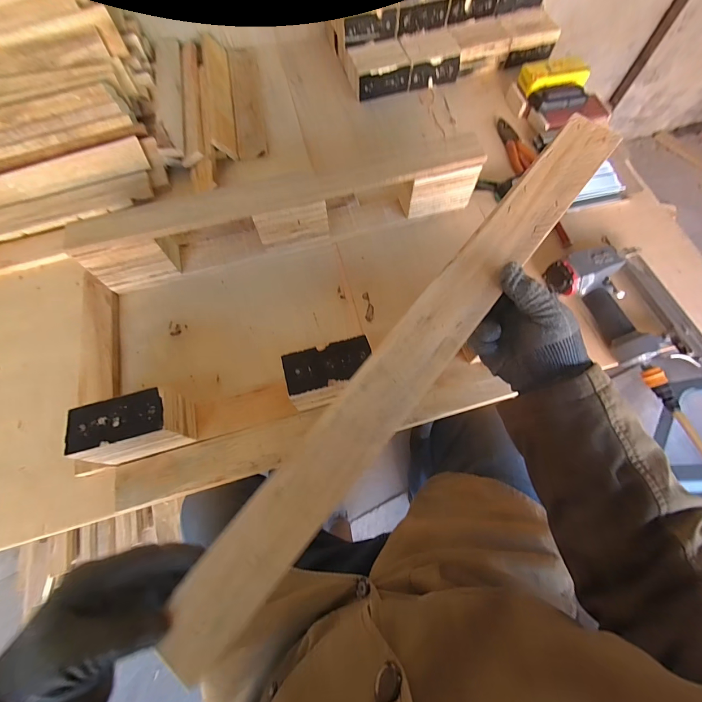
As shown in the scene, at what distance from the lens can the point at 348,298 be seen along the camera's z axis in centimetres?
59.0

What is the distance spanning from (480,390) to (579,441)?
8.10 inches

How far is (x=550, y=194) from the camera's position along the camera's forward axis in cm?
35.2

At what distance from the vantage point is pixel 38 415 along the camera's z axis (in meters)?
0.51

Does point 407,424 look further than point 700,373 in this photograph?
No

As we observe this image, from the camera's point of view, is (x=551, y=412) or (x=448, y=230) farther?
(x=448, y=230)

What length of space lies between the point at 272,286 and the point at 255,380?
0.562 ft

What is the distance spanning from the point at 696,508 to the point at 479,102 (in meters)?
0.83

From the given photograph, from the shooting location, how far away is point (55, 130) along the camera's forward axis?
24.86 inches

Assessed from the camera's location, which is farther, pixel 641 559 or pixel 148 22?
pixel 148 22

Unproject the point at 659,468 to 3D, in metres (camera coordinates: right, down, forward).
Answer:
(0.261, 0.100, 0.286)

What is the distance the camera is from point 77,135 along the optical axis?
0.65 meters

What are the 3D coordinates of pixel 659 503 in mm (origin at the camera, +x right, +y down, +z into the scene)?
(250, 124, 274)

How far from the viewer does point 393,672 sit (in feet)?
0.69

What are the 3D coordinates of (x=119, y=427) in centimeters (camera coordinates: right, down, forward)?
(-28.1, 9.2, 41.1)

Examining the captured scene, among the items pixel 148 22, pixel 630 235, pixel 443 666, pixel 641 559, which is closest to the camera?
pixel 443 666

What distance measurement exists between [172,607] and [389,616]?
6.84 inches

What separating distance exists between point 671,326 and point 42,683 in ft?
2.64

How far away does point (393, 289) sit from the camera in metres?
0.59

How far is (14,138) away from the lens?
0.63 meters

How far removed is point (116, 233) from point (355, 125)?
1.768ft

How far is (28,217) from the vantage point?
0.63 meters

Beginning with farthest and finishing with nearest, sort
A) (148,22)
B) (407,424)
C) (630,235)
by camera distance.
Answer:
1. (148,22)
2. (630,235)
3. (407,424)
